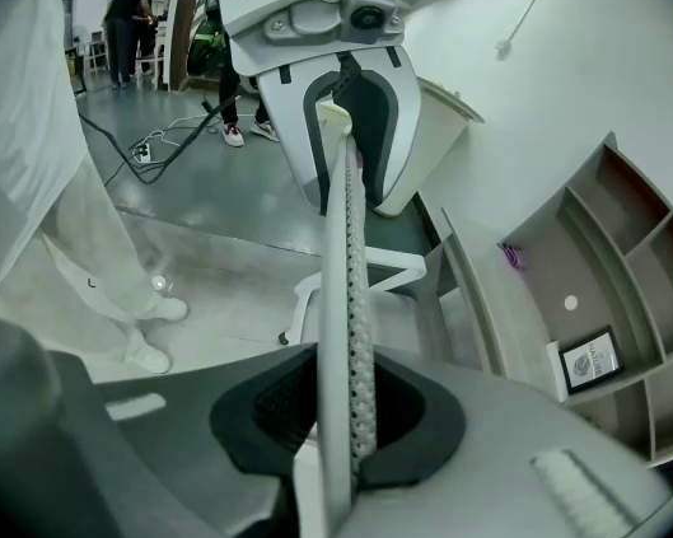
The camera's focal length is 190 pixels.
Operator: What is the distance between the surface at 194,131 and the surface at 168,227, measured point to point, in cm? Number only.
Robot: 82.6
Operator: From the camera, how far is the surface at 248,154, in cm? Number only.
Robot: 105.2
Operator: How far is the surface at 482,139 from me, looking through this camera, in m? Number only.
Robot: 0.800
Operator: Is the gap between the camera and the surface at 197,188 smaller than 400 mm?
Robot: no
